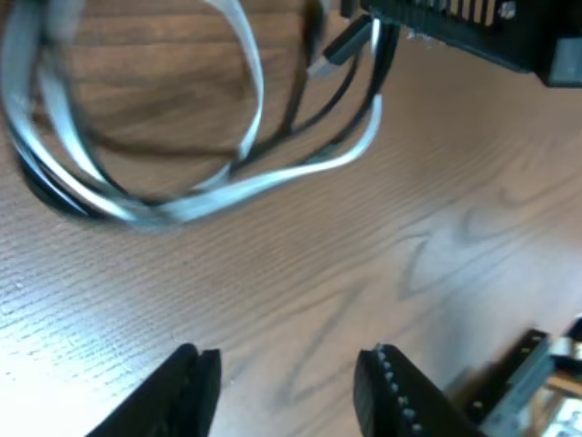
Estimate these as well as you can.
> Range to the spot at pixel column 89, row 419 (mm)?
The depth is 242 millimetres.
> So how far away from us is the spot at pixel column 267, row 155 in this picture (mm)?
The camera is 290 millimetres from the spot at pixel column 267, row 155.
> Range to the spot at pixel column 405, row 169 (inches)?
Somewhere near 14.8 inches.
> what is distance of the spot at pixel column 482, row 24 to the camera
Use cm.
Approximately 18.0 centimetres.
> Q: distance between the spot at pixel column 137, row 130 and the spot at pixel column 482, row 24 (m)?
Approximately 0.169 metres.
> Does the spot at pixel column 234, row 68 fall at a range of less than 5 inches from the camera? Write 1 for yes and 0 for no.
0
